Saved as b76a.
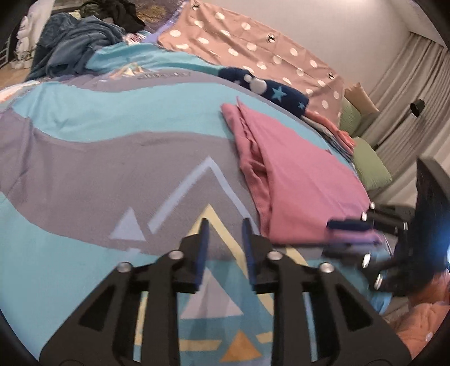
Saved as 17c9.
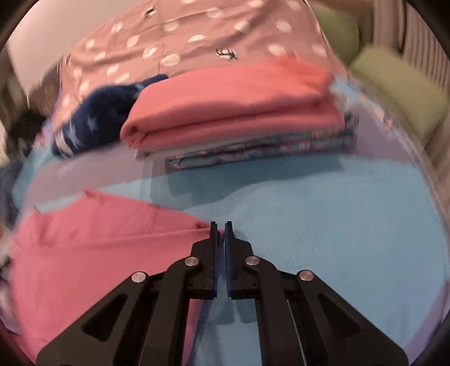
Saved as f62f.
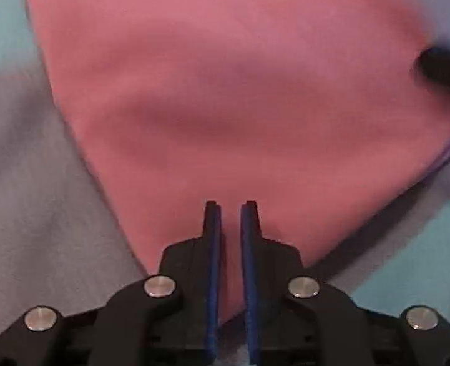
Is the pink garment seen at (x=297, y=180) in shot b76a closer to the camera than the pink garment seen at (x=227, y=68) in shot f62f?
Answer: no
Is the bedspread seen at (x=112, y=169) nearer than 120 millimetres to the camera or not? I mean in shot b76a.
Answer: no
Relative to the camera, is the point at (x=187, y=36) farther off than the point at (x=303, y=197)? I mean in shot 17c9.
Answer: yes
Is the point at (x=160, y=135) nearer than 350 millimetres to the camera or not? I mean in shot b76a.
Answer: yes
